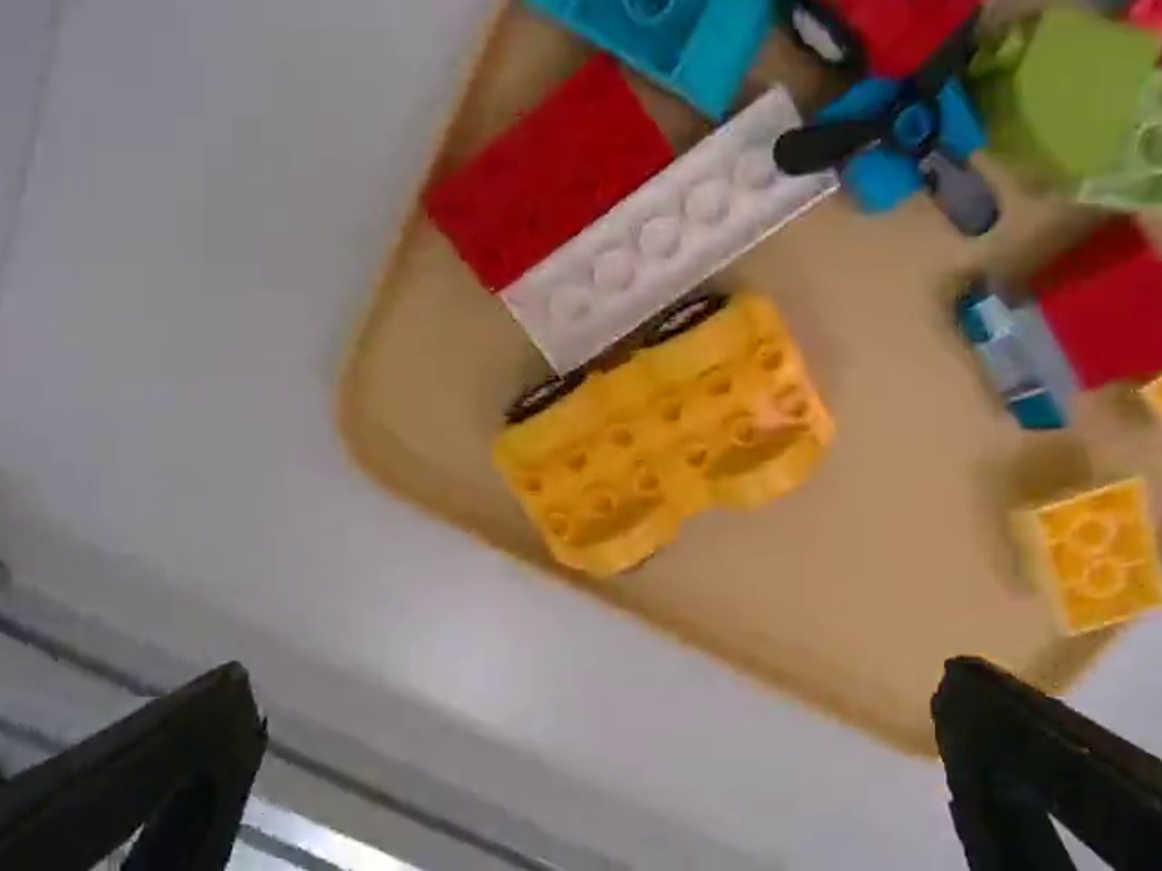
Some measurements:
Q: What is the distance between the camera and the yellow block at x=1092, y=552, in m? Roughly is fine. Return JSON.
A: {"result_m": 0.22}
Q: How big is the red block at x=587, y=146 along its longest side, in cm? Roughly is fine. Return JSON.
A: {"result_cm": 7}
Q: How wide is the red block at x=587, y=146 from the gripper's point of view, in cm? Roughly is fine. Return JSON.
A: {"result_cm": 3}
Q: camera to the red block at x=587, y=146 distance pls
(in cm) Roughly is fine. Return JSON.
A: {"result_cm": 20}
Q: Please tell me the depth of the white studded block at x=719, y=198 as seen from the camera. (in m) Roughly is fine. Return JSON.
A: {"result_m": 0.20}
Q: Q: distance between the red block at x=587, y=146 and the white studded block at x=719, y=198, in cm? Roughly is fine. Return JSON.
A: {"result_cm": 4}
